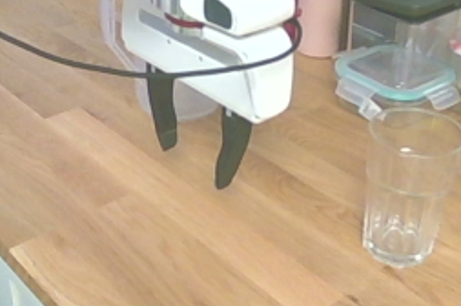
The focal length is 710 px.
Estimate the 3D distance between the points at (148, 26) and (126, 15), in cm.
3.5
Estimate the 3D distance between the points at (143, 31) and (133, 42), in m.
0.023
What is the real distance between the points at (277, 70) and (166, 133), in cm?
18.5
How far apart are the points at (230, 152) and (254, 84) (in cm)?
9.8
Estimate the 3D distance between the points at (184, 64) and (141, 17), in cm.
7.3
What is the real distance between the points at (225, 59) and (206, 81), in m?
0.034
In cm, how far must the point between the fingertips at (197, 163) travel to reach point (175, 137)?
4.1
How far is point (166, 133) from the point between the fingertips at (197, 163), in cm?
4.4
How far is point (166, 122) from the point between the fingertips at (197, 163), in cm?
5.1
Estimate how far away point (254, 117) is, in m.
0.586
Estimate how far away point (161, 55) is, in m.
0.663
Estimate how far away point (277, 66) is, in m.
0.573
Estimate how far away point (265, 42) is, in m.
0.565
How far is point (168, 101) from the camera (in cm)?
70.3
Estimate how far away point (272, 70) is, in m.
0.570
